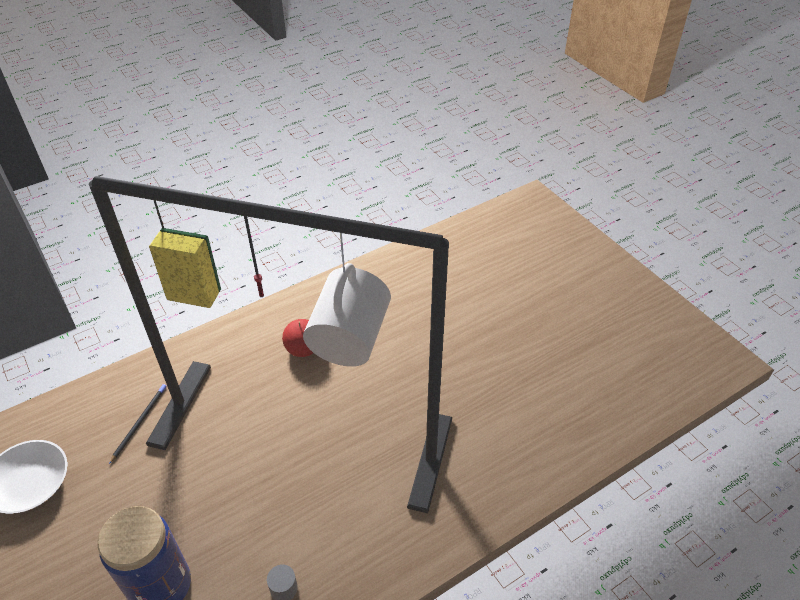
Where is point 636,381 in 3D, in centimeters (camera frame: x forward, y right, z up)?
(118.4, 37.8, -13.0)

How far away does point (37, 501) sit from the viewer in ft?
3.40

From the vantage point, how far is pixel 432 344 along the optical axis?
2.881 ft

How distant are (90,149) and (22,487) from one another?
2064mm

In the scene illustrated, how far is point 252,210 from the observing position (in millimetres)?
797

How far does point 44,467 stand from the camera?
1.08m

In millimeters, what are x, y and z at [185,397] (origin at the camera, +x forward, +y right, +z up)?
(1152, -333, -151)

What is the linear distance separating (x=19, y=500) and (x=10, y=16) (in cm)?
331.0

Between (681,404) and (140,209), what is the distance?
2.02 m

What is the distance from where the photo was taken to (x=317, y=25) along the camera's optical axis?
11.482ft

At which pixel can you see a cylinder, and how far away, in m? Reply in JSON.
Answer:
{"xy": [282, 582], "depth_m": 0.933}

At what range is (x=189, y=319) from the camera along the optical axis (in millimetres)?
2230

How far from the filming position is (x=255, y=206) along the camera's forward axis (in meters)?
0.80

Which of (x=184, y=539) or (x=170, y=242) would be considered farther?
(x=184, y=539)

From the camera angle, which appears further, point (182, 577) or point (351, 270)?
point (182, 577)

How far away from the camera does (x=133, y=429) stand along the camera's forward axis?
44.03 inches

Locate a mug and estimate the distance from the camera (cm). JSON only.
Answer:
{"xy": [347, 316], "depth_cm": 84.7}

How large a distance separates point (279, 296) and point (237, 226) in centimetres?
127.4

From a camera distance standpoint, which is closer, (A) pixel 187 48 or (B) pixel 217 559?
(B) pixel 217 559
